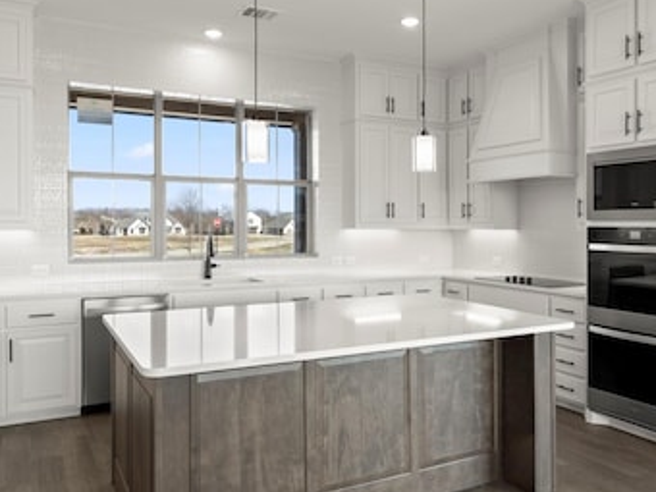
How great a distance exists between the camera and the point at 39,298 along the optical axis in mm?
4366

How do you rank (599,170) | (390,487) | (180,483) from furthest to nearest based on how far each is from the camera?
(599,170) → (390,487) → (180,483)

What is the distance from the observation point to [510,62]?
5138mm

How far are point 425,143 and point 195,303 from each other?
7.89 feet

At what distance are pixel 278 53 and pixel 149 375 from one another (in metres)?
4.13

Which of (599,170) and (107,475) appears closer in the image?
(107,475)

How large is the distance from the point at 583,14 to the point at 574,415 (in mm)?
2890

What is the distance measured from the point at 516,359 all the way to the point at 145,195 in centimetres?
341

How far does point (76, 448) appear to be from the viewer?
3894 mm

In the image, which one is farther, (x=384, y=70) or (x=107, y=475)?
(x=384, y=70)

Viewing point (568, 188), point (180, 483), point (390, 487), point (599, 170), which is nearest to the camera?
point (180, 483)

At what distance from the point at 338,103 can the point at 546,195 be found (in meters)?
2.10

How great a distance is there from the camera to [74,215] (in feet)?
16.6

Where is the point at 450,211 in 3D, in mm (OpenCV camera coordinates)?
(1202, -345, 6147)

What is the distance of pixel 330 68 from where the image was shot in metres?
5.91

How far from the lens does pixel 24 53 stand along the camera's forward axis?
4446mm

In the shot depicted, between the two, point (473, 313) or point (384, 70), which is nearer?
point (473, 313)

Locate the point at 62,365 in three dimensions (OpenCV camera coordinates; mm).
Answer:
(-1843, 828, 4456)

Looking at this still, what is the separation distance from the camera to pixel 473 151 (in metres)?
5.52

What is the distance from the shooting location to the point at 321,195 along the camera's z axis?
593 cm

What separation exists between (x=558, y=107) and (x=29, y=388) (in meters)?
4.31

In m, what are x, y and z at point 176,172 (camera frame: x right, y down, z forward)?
(-1.30, -0.63, 5.43)

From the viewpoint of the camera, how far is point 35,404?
438cm
